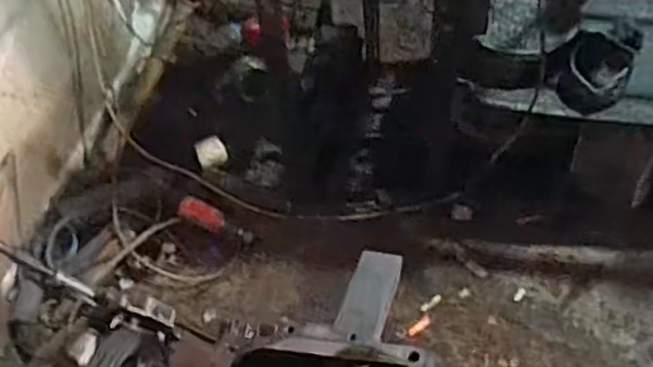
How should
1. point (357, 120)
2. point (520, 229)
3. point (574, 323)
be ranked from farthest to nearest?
point (357, 120) → point (520, 229) → point (574, 323)

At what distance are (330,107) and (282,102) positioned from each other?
131mm

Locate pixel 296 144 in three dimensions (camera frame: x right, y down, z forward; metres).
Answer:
(-0.078, -0.104, 1.943)

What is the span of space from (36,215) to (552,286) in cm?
124.9

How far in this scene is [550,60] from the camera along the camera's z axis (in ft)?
5.188

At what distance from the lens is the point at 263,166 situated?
1.927 m

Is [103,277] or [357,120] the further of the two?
[357,120]

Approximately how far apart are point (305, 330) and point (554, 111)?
108.5 cm

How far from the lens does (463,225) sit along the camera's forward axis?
1.758m

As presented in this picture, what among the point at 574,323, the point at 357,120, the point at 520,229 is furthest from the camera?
the point at 357,120

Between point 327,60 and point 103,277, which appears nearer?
point 103,277

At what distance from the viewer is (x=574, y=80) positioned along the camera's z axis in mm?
1567

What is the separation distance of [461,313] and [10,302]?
3.465ft

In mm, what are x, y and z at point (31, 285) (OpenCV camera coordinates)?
(-714, 248, 1747)

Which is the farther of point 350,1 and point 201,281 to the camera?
point 350,1

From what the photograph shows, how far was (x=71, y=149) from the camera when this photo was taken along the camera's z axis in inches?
74.49

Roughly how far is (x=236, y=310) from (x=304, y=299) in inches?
7.44

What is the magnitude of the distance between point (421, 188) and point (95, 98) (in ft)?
3.007

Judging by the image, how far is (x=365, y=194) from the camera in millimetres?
1790

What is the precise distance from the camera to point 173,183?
184.2cm

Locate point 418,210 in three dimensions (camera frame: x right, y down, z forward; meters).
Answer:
(0.225, 0.066, 1.735)

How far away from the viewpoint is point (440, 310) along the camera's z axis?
160.9 centimetres

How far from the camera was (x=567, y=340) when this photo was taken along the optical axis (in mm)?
1532
